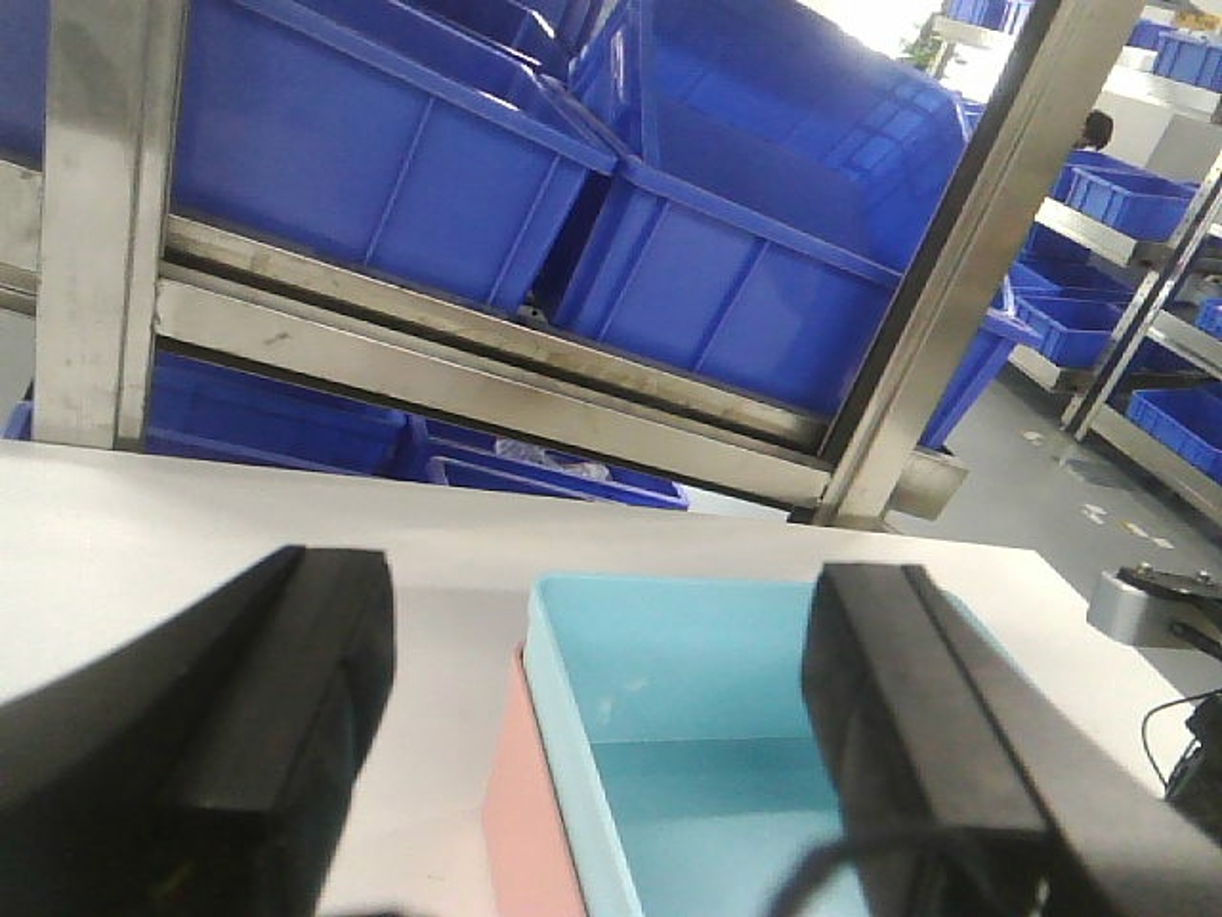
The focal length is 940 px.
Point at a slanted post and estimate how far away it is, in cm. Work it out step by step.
Position in the image: (955, 287)
Opposite edges: (927, 237), (1003, 274)
Size in pixels = sqrt((1003 - 927)^2 + (274 - 237)^2) = 85 px
Real size: about 7.0 cm
Distance from the camera = focal length * real size / size in pixels = 940 * 7.0 / 85 = 77.4 cm
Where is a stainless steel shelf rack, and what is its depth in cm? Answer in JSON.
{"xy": [478, 363], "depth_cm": 76.1}
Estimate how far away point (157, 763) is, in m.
0.073
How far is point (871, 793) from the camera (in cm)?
8.8
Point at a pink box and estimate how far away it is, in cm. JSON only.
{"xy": [520, 822], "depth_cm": 41.8}
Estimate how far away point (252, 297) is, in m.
0.665
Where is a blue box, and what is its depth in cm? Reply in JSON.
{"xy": [726, 765], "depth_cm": 52.3}
